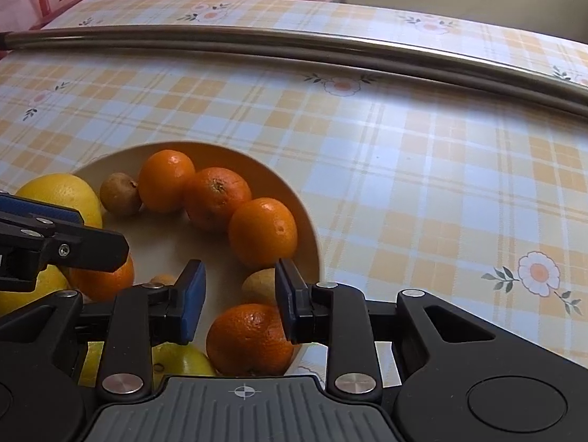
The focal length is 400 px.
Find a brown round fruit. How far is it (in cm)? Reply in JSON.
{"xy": [118, 192], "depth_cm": 24.3}
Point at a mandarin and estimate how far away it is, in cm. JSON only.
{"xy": [168, 171], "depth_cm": 23.9}
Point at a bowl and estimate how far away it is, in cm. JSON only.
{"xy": [162, 243], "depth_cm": 23.9}
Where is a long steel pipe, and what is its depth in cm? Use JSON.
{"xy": [350, 51], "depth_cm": 32.8}
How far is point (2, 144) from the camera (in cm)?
35.4
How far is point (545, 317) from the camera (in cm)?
16.1
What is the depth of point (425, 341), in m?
0.065
